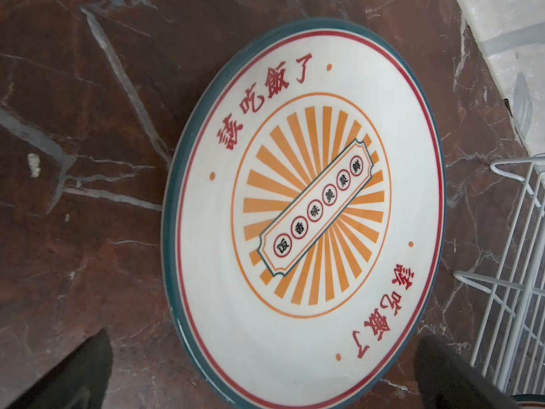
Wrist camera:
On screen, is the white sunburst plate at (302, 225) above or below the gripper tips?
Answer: above
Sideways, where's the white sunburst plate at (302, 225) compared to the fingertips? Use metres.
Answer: right: 0.023
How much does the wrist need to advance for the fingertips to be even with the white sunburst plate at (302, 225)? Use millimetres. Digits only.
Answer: 88
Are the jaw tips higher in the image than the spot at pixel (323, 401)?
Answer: yes
